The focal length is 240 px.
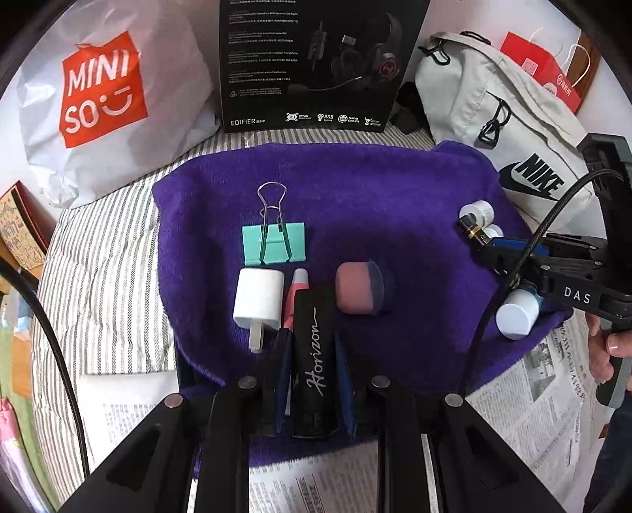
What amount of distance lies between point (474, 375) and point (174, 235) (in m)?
0.229

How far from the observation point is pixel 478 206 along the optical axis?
7.50 inches

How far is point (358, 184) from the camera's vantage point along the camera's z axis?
0.681 ft

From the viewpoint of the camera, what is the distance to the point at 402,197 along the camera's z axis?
21.3 cm

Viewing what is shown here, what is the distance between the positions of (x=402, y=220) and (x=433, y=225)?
3.4 cm

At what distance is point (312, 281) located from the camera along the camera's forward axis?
6.40 inches

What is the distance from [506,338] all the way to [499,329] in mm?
12

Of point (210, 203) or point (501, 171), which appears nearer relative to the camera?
point (210, 203)

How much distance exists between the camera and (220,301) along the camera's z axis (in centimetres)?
14.4

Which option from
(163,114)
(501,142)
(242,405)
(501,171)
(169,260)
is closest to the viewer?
(242,405)

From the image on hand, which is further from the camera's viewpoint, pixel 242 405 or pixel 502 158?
pixel 502 158

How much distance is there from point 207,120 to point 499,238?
0.322 meters

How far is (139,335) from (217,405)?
113 mm

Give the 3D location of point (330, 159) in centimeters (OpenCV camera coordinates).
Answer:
(1.6, -9.9, 19.1)

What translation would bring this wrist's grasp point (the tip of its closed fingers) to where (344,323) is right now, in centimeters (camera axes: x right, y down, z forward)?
(2.1, -0.3, 2.1)

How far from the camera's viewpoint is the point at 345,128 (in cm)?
26.9

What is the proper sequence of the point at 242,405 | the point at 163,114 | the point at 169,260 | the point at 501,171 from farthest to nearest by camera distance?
the point at 501,171, the point at 163,114, the point at 169,260, the point at 242,405

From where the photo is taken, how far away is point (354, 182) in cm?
20.7

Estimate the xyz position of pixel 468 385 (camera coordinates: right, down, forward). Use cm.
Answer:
(11.3, 8.1, 13.6)

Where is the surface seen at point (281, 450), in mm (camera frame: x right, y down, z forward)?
(-18, 101, 111)

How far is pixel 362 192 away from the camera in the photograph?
0.207 m

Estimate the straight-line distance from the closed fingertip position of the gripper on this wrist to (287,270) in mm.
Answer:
52

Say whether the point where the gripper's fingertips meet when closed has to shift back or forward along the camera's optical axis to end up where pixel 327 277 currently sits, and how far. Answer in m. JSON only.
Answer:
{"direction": "forward", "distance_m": 0.035}

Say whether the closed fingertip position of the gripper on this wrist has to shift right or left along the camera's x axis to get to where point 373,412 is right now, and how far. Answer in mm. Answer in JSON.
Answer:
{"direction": "right", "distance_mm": 21}

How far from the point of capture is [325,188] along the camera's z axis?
0.200 m

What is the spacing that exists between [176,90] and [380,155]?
197 millimetres

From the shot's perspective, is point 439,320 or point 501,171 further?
point 501,171
